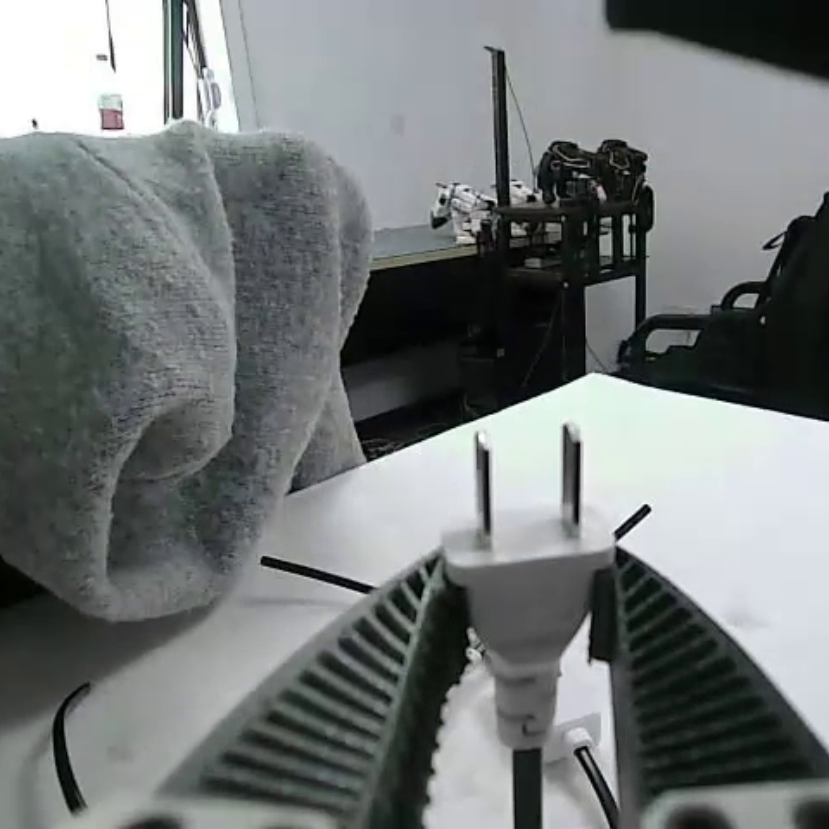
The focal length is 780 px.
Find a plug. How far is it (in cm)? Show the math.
Location: (525, 565)
Edges: (468, 604), (612, 556)
Size in pixels = √((612 - 468)² + (604 - 556)²) = 152 px
True size ≈ 2.3 cm
Distance = focal length × true size / size in pixels = 780 × 2.3 / 152 = 11.8 cm
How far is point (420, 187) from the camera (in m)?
2.987
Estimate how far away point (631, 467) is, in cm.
55.9
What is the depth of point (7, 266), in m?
0.330
